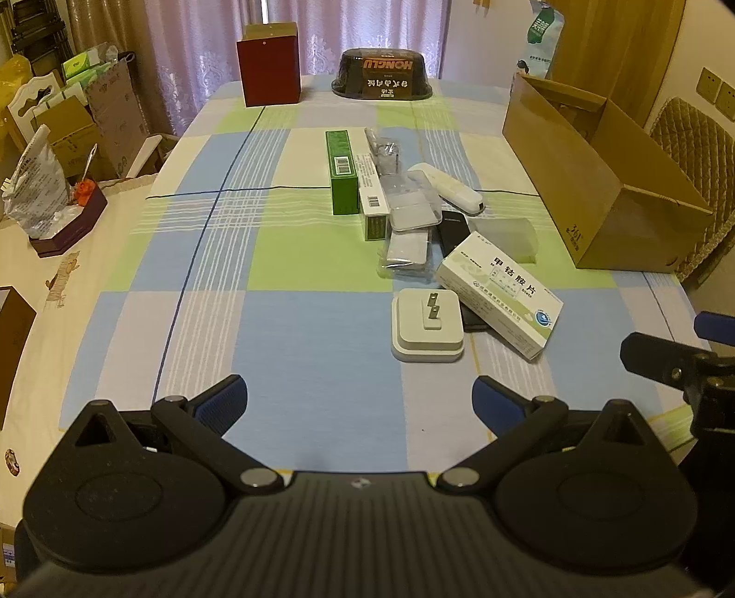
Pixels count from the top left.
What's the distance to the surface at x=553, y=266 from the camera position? 36.9 centimetres.
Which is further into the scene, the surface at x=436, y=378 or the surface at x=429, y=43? The surface at x=429, y=43.
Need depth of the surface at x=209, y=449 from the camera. 6.8 centimetres.
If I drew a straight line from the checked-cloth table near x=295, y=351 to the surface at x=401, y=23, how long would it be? 154.9 centimetres.
